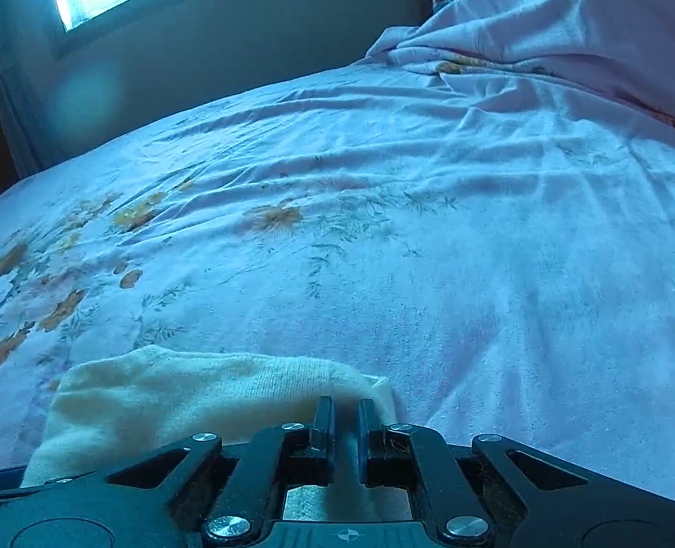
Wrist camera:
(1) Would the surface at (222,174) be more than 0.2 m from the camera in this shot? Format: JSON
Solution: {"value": true}
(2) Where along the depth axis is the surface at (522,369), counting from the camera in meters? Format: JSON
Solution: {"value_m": 0.160}
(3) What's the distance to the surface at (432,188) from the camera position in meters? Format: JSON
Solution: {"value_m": 0.295}
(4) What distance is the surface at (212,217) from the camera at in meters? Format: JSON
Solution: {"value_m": 0.343}
